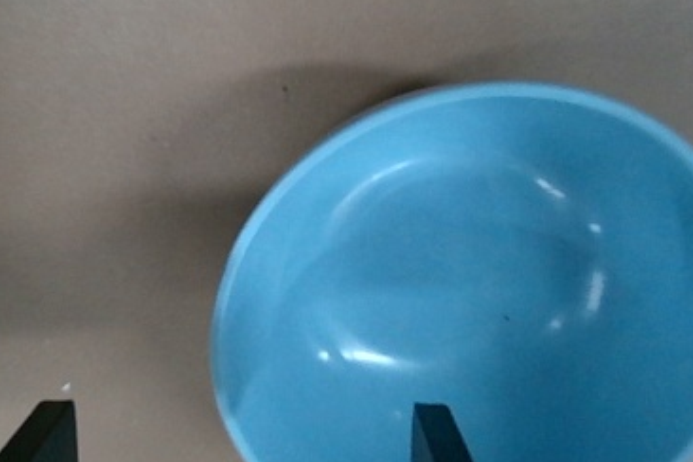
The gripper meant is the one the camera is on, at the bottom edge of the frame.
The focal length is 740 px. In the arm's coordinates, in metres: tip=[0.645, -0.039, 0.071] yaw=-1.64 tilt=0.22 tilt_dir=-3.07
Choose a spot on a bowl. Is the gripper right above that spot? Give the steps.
Bowl: pixel (515, 254)
Going straight down, the gripper lands at: (243, 414)
Offset right in the picture ~ 0.080 m
Offset up in the picture ~ 0.023 m
Picture right, in the arm's axes = (cos(yaw), sin(yaw)) = (cos(-1.64), sin(-1.64)) = (-0.069, -0.998)
Picture up, in the arm's axes = (-sin(yaw), cos(yaw)) = (0.998, -0.069)
Move = offset right * picture right + offset up * picture up = 0.080 * (-0.069, -0.998) + 0.023 * (0.998, -0.069) = (0.017, -0.081) m
Target = tip + move = (0.645, -0.039) + (0.017, -0.081) = (0.662, -0.120) m
Distance to move = sqrt(0.017**2 + (-0.081)**2) = 0.083 m
Lined up (within 0.02 m)? 0.083 >= 0.02, so no
